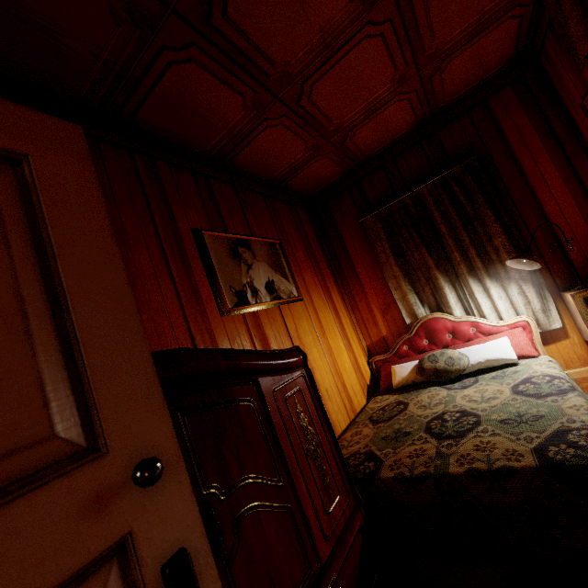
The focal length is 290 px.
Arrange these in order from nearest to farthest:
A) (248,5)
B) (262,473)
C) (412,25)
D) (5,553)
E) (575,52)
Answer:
1. (5,553)
2. (262,473)
3. (248,5)
4. (575,52)
5. (412,25)

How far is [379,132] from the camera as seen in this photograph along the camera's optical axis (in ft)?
9.50

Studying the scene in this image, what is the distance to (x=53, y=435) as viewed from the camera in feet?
1.76

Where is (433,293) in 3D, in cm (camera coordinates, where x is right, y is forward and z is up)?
(147, 310, 0)

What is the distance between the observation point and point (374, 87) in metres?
2.27

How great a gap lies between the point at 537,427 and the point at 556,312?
1627 millimetres

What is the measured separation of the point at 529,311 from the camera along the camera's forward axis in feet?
8.58

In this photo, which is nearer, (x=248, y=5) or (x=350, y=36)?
(x=248, y=5)

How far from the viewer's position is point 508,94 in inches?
105

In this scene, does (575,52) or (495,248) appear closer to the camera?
(575,52)

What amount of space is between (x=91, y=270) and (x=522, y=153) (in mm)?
3439

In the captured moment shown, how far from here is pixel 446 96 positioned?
2719mm

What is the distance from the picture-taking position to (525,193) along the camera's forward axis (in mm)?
2676

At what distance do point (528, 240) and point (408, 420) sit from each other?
6.62ft

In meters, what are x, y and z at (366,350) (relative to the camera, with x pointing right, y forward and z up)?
(0.86, 3.52, -0.68)

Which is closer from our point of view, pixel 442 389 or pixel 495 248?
pixel 442 389

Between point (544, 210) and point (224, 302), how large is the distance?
288 centimetres

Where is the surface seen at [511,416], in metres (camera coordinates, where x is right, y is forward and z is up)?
(1.22, 1.65, -0.69)

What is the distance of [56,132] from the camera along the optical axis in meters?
0.76

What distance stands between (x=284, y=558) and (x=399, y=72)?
9.68 ft

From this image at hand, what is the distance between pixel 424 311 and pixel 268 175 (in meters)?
2.16

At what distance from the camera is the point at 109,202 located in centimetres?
158

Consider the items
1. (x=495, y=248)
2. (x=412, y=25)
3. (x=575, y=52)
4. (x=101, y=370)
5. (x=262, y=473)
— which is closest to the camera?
(x=101, y=370)
